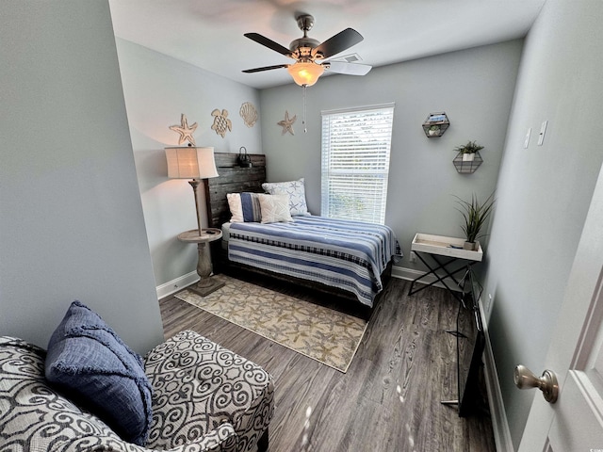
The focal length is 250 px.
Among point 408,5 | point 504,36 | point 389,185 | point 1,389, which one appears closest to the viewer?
point 1,389

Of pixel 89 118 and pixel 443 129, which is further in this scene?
pixel 443 129

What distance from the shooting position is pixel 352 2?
5.71ft

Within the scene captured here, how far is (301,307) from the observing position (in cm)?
256

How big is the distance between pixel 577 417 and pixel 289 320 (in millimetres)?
2056

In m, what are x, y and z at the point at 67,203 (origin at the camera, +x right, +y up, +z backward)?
(-1.02, 0.10, -1.08)

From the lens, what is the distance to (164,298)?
2.78m

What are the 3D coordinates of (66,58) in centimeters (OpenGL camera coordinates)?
(-97, 69, -102)

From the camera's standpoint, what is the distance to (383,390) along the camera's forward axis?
1.62 m

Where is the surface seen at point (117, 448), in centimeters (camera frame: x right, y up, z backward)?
(-44, -54, -60)

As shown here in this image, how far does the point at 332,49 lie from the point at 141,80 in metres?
1.91

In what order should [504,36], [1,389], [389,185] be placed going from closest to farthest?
[1,389] < [504,36] < [389,185]

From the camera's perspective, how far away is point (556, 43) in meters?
1.38

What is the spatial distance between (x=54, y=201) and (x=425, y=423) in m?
2.16

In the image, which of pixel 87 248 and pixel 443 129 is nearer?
pixel 87 248

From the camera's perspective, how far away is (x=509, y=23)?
2002 mm

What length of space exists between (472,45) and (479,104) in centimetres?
55

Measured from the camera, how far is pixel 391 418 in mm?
1442

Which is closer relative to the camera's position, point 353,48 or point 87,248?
point 87,248

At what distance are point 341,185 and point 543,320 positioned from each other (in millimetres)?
2674

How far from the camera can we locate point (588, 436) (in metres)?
0.43

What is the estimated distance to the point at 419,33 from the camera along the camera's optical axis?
2.17 meters

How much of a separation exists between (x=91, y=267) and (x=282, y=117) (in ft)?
10.5
